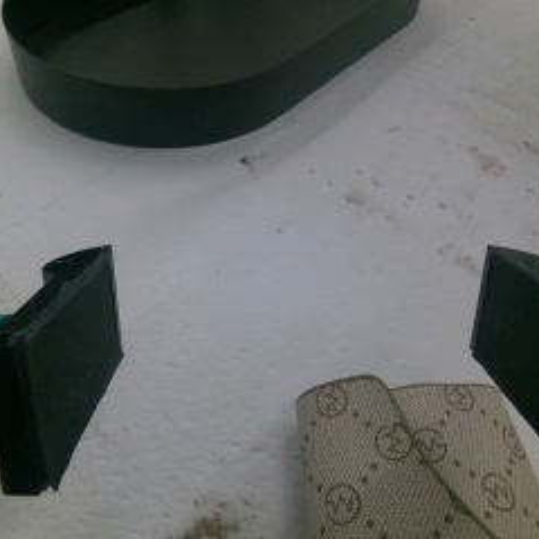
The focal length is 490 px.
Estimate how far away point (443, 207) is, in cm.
21.3
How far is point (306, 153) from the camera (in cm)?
22.9
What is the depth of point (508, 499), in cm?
11.1
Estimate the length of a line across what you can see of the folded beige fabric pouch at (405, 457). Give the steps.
Actual size ≈ 5.7 cm
Opposite edges: (302, 457), (526, 457)
Size in the image = 526 - 302 = 224 px
